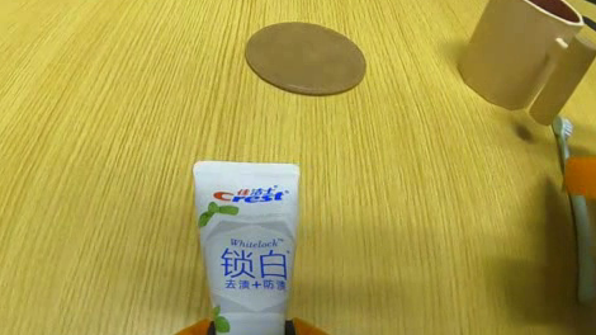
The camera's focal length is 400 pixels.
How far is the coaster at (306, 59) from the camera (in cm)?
28.3
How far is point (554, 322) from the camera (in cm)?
15.8
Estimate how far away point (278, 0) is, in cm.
32.5
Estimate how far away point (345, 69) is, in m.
0.27
